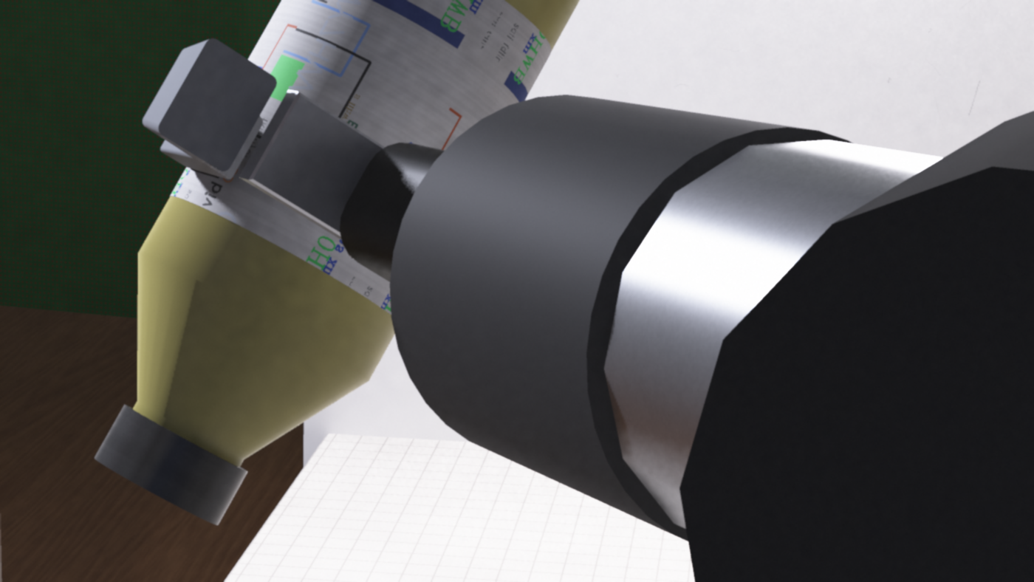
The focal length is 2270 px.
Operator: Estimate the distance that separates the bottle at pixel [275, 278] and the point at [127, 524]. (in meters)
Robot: 2.62 m
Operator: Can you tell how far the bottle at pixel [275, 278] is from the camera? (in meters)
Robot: 0.46 m
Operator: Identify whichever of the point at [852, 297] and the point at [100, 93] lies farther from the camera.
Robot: The point at [100, 93]
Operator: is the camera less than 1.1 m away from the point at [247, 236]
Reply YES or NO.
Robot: YES
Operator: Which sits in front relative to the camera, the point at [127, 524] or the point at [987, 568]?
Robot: The point at [987, 568]
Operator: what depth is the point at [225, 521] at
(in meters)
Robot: 3.04 m
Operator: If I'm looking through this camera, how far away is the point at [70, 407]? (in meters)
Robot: 3.56 m
